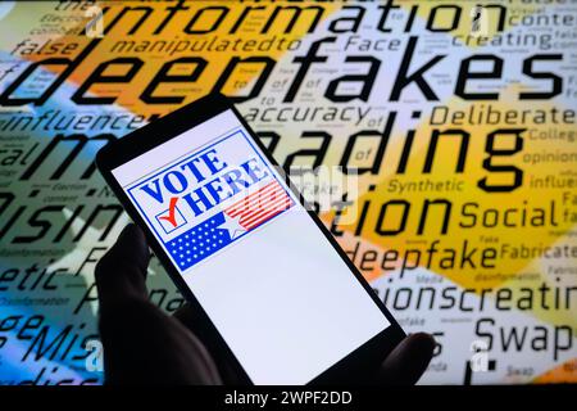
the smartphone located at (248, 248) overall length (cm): 13.5
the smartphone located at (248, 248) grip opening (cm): 6.2
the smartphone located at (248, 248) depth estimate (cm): 49.6
